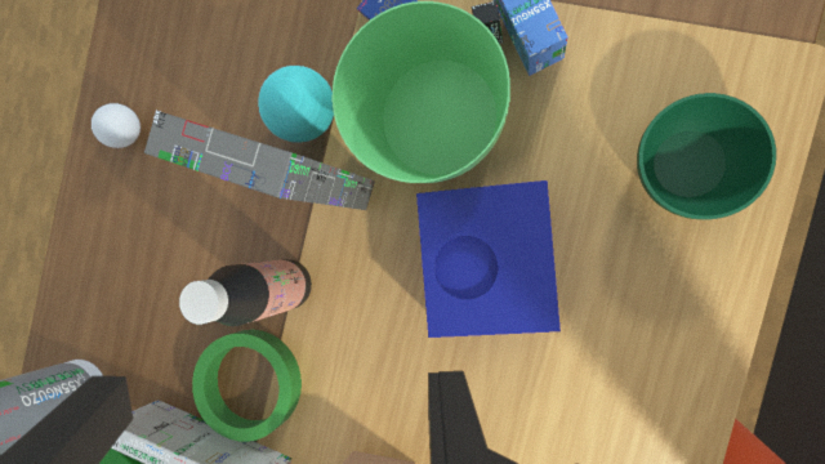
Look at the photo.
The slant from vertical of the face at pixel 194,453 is 1 degree.
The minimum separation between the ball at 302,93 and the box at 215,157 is 1.1 cm.
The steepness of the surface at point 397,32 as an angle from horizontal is 83 degrees.
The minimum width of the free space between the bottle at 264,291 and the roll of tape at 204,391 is 2.7 cm.
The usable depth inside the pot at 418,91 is 9.4 cm.
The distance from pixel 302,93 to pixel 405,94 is 9.6 cm.
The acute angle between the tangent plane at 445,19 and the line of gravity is 6 degrees.
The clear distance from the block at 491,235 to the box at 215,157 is 5.4 cm.
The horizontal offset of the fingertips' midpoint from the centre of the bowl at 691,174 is 20.3 cm.
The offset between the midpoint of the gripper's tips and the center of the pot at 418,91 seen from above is 14.3 cm.
